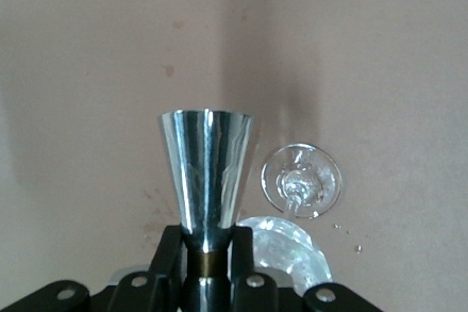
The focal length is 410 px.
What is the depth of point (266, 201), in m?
0.370
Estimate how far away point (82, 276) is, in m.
0.469
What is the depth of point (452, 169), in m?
0.315
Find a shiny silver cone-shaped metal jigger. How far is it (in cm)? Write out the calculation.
Pixel: (206, 141)
Edges: (206, 110), (206, 252)
Size in the image = 252 − 110 = 142 px
Physical size ≈ 5.0 cm
Depth = focal length × physical size ÷ size in the image = 410 × 5.0 ÷ 142 = 14.4 cm
